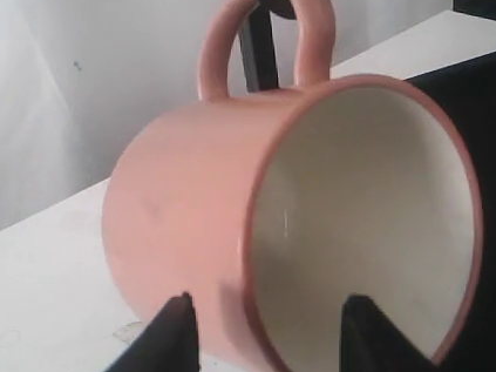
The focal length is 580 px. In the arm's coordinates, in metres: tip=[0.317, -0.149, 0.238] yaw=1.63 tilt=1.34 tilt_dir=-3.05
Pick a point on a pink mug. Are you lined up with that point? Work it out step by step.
Pink mug: pixel (388, 221)
Where the gripper would land if it went straight down: (273, 362)
Offset right in the image ≈ 0.036 m
Offset up in the image ≈ 0.066 m
Image right, in the arm's axes = (cos(yaw), sin(yaw)) = (cos(1.63), sin(1.63)) = (-0.059, 0.998)
Image up, in the arm's axes = (-sin(yaw), cos(yaw)) = (-0.998, -0.059)
Move = offset right · image right + offset up · image up = 0.036 · (-0.059, 0.998) + 0.066 · (-0.998, -0.059) = (-0.068, 0.032) m
New position = tip + move = (0.317, -0.149) + (-0.068, 0.032) = (0.249, -0.117) m
Distance to move = √((-0.068)² + 0.032²) = 0.075 m
Lined up (within 0.02 m)? 0.075 ≥ 0.02, so no
